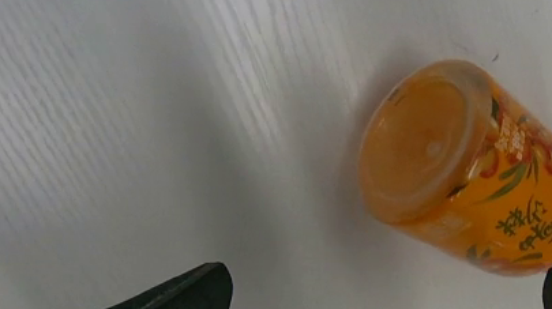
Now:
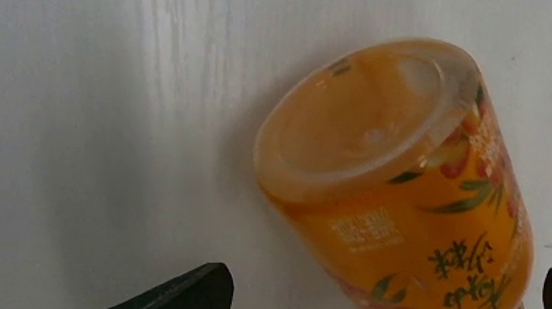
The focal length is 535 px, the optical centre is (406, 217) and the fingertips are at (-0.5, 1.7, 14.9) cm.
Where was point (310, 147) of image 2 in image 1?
[392, 174]
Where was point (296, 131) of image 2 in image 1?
[380, 164]
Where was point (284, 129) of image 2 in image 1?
[371, 166]
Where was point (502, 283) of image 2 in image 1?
out of view
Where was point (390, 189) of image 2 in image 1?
[449, 200]
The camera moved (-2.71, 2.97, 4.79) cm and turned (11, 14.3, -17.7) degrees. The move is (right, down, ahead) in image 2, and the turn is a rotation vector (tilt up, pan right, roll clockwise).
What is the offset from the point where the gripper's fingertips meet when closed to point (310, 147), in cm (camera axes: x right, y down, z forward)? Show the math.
In image 1: (392, 174)
Lens distortion: small
Corrected for the turn = (392, 174) rotated by (-11, -14.3, 17.7) degrees = (255, 253)
Shift in y = 253 - 147 = 106 px
Pixels from centre = 253 - 217 = 36 px
Depth = (focal length * move down - pixels from centre * move ahead) / shift = (535 * 2.97 - 36 * 4.79) / 106 = (1588.95 - 172.44) / 106 = 1416.51 / 106 = 13.4 cm
Right of the camera = (x - centre x) * depth / focal length = (310 - 406) * 13.4 / 535 = -2.4 cm
Down from the camera = (y - centre y) * depth / focal length = (147 - 217) * 13.4 / 535 = -1.8 cm
From the fingertips = (right, down, depth) - fingertips = (-2.4, -1.8, 13.4) - (-0.5, 1.7, 14.9) = (-1.9, -3.5, -1.5) cm
Between the fingers? no
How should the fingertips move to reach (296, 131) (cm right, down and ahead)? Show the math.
In image 1: (380, 164)
Lens distortion: small
Corrected for the turn = (380, 164) rotated by (-11, -14.3, 17.7) degrees = (246, 239)
Shift in y = 239 - 131 = 108 px
Pixels from centre = 239 - 217 = 22 px
Depth = (focal length * move down - pixels from centre * move ahead) / shift = (535 * 2.97 - 22 * 4.79) / 108 = (1588.95 - 105.38) / 108 = 1483.57 / 108 = 13.7 cm
Right of the camera = (x - centre x) * depth / focal length = (296 - 406) * 13.7 / 535 = -2.8 cm
Down from the camera = (y - centre y) * depth / focal length = (131 - 217) * 13.7 / 535 = -2.2 cm
From the fingertips = (right, down, depth) - fingertips = (-2.8, -2.2, 13.7) - (-0.5, 1.7, 14.9) = (-2.3, -3.9, -1.2) cm
Between the fingers? no
